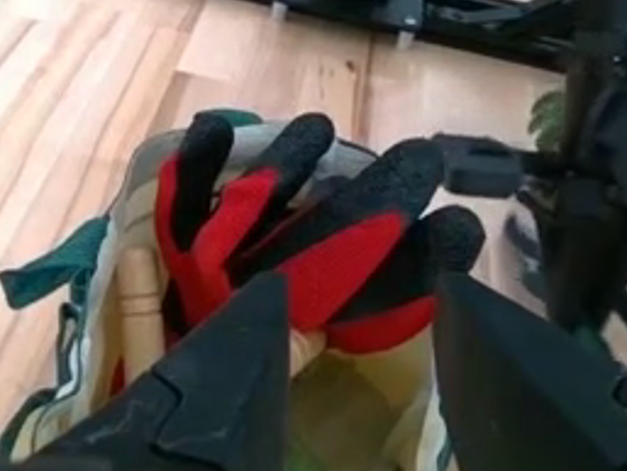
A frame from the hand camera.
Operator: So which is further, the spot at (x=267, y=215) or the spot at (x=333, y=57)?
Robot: The spot at (x=333, y=57).
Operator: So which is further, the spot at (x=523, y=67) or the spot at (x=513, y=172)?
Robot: The spot at (x=523, y=67).
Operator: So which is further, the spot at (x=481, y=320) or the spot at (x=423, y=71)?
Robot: The spot at (x=423, y=71).
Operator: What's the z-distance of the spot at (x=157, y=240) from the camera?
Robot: 26.5 cm.
